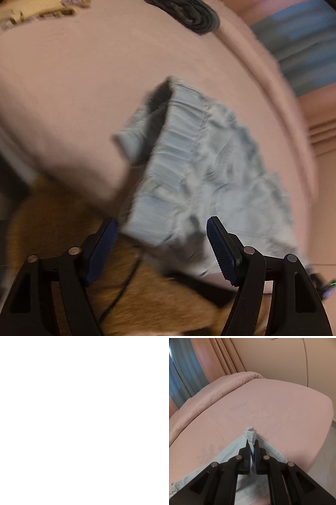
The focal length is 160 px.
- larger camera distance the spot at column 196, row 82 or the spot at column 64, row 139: The spot at column 196, row 82
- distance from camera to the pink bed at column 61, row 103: 0.113m
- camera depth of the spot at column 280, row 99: 0.541m
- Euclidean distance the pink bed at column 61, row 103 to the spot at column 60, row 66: 0.053m
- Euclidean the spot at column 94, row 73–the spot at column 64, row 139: 0.083m
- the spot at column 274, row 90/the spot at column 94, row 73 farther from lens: The spot at column 274, row 90
